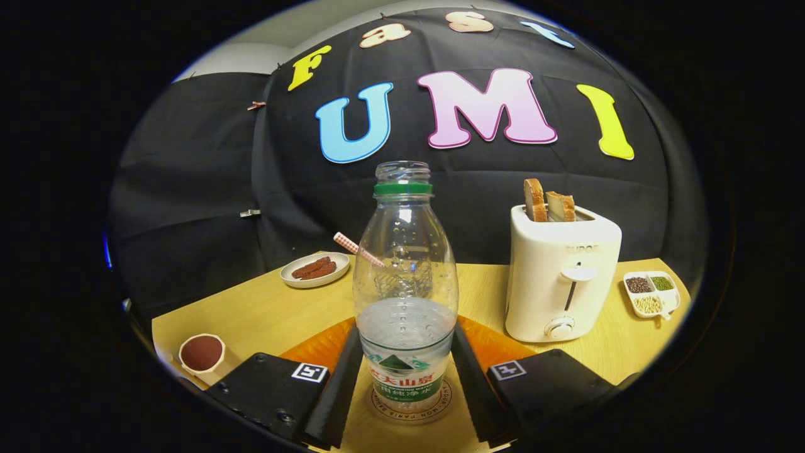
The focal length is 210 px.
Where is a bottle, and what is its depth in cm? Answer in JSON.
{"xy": [404, 275], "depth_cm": 9.6}
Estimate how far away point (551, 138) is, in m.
0.354
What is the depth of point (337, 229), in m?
0.732
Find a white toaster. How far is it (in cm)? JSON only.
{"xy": [566, 252], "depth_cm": 13.6}
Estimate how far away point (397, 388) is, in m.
0.101
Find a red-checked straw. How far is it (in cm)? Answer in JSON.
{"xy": [339, 238], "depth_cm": 27.5}
